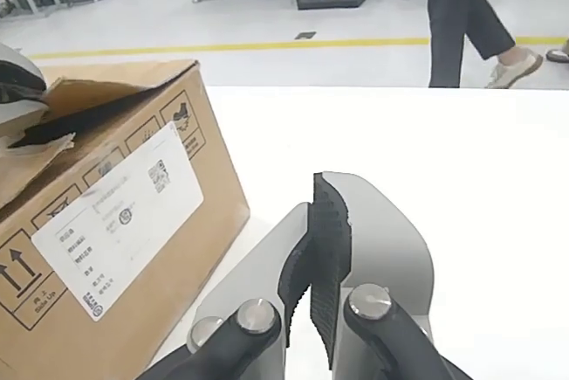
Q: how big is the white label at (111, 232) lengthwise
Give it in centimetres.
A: ~12.4 centimeters
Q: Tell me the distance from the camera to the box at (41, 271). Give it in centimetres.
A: ~23.1 centimeters
